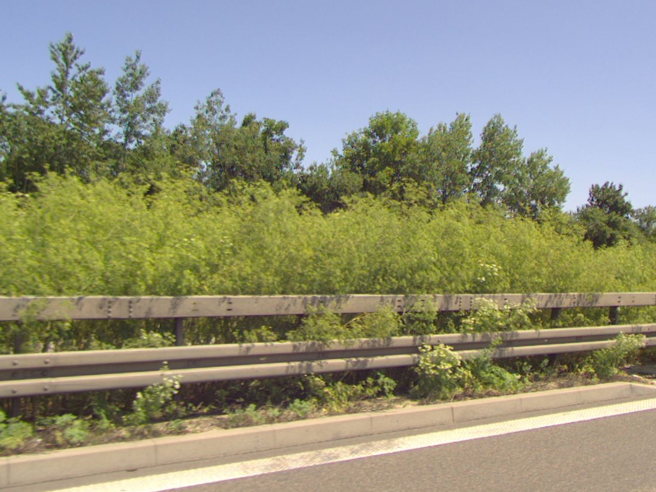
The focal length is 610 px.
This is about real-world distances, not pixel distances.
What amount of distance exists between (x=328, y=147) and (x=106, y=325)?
128 feet

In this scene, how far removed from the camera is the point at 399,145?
141 feet

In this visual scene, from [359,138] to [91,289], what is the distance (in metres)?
39.2

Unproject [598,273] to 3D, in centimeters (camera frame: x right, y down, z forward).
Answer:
(386, 38, 879)

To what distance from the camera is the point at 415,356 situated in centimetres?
645

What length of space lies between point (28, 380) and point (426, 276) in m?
4.24

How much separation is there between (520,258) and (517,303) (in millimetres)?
879

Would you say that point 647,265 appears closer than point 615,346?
No

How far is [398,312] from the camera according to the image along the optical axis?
6.85m

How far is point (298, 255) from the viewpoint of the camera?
6193 mm

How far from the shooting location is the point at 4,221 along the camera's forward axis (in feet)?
16.3

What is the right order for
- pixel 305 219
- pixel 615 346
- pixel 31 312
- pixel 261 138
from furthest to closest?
pixel 261 138, pixel 615 346, pixel 305 219, pixel 31 312

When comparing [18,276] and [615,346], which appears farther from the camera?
[615,346]

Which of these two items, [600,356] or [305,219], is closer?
[305,219]

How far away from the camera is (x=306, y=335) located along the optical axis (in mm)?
5955

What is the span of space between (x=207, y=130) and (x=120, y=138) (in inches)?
183

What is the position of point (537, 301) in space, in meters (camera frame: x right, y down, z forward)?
(2.75, 0.71, 8.08)

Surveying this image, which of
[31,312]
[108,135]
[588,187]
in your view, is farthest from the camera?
[588,187]

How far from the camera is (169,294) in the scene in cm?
539

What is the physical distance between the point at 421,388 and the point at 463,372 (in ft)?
2.09

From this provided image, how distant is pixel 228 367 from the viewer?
543cm

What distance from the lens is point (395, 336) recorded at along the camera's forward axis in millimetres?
6420

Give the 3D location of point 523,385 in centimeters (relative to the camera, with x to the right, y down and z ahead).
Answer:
(222, 153, 696)
